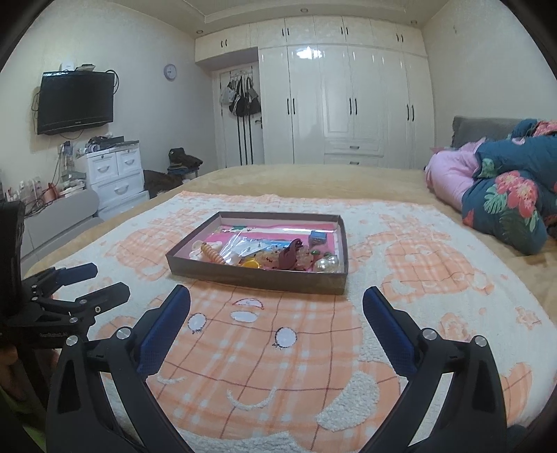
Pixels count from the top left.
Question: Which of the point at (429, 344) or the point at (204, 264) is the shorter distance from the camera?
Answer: Going with the point at (429, 344).

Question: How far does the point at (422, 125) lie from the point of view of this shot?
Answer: It's roughly 208.2 cm from the lens.

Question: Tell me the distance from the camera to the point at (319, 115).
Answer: Depth: 239.1 cm.

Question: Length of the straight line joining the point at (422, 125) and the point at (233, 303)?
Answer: About 305.2 cm.

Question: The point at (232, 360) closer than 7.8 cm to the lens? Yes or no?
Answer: No.

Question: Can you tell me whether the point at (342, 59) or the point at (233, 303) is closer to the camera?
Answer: That would be the point at (233, 303).

